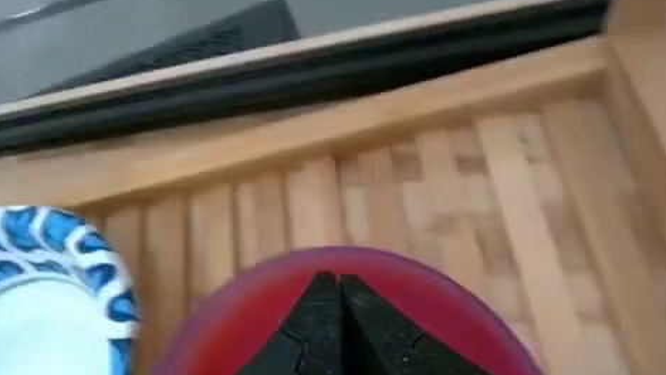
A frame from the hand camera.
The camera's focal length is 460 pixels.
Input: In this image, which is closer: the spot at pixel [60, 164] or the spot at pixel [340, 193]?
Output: spot at pixel [340, 193]
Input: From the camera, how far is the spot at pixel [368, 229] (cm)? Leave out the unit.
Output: 21.7
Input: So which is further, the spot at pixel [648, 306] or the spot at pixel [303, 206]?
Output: spot at pixel [303, 206]
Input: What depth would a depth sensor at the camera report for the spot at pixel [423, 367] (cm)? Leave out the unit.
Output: 6.2
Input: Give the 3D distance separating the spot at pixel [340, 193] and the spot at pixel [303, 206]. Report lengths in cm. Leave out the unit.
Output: 1.9
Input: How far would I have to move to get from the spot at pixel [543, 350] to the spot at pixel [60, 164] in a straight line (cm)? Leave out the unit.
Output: 29.3
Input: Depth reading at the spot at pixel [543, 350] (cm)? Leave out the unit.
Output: 17.7
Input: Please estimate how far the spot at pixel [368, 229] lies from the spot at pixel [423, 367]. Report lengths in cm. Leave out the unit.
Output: 15.6
